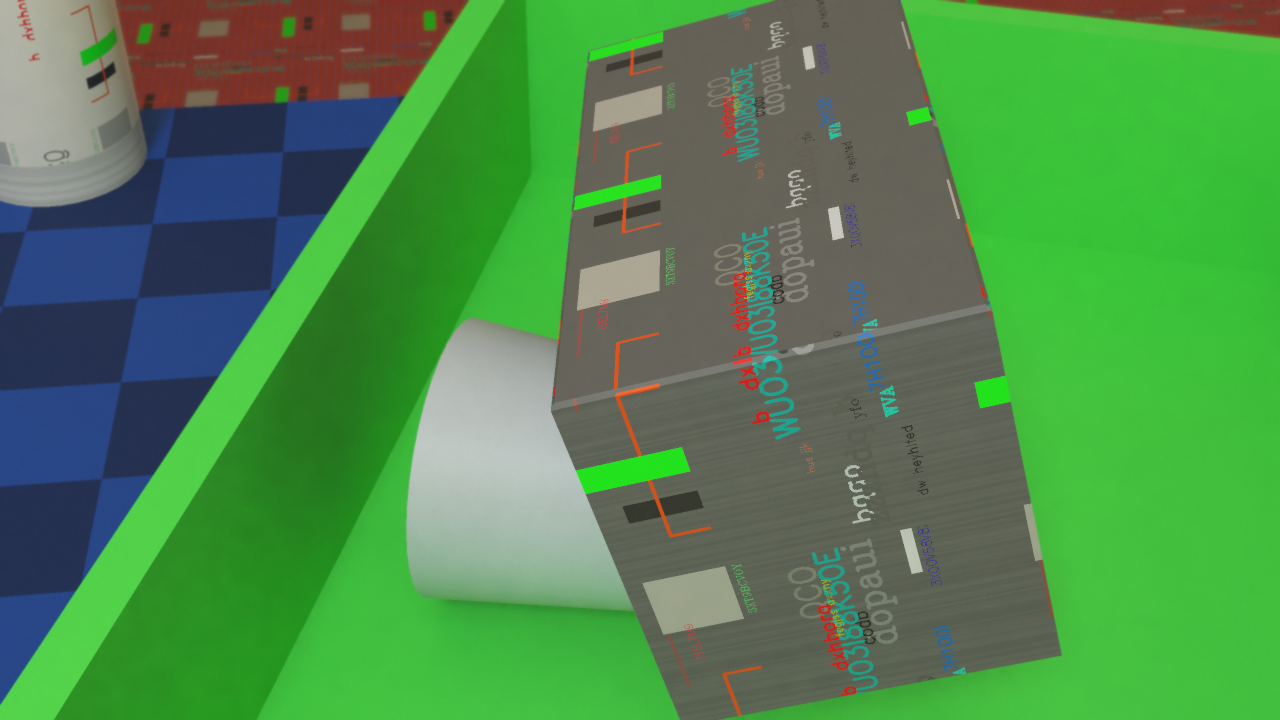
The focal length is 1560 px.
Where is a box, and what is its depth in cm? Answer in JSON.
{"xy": [790, 367], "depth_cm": 23.3}
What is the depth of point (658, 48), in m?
0.332
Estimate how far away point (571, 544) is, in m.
0.328
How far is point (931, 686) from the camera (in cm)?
35.1
